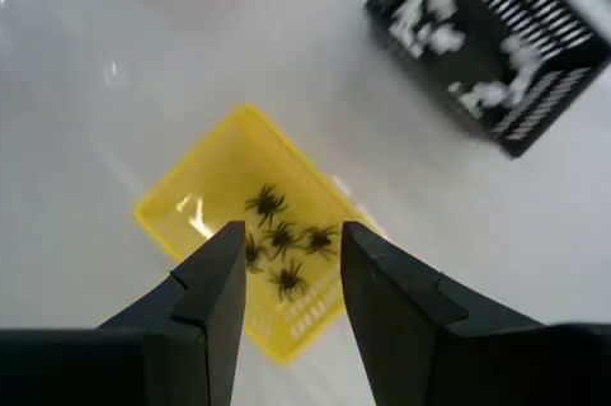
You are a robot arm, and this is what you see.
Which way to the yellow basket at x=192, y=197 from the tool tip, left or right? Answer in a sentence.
In this image, the yellow basket at x=192, y=197 sits on the gripper's left.
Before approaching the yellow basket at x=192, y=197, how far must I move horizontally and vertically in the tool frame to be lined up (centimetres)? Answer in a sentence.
Aligning the claw with the yellow basket at x=192, y=197 in the end effector's frame takes 6.8 centimeters left and 7.8 centimeters down.
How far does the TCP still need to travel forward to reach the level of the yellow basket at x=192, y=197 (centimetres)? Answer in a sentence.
Projected onto the approach axis, the distance from the fingertips to the yellow basket at x=192, y=197 comes to 21.2 centimeters.
